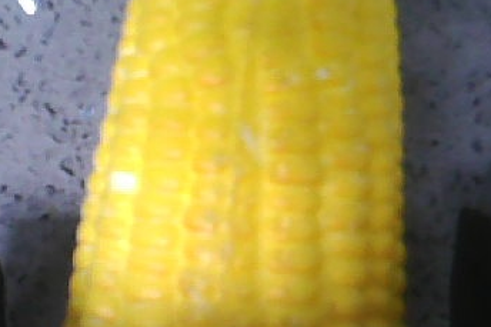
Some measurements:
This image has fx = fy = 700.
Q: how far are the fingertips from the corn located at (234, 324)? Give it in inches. The fingertips are 1.1 in from the corn located at (234, 324).
